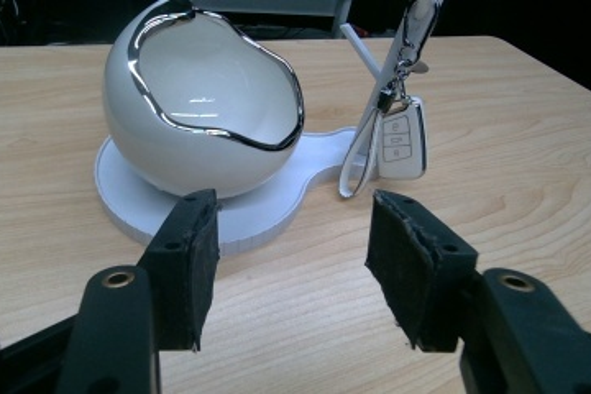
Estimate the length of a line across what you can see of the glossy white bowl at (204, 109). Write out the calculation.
Actual size ≈ 12.2 cm
Edges: (112, 48), (280, 166)
Size in pixels = √((280 - 112)² + (166 - 48)²) = 205 px
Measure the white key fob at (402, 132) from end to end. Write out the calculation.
Actual size ≈ 6.2 cm
Edges: (402, 102), (402, 178)
Size in pixels = 178 - 102 = 76 px
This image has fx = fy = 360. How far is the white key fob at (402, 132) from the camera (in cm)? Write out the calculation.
Depth = focal length · actual size / size in pixels = 360 · 6.2 / 76 = 29.4 cm
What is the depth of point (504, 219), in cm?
30.9
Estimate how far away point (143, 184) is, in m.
0.268
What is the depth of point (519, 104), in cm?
46.3
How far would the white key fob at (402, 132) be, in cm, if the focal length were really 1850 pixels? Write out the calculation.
Depth = focal length · actual size / size in pixels = 1850 · 6.2 / 76 = 150.9 cm
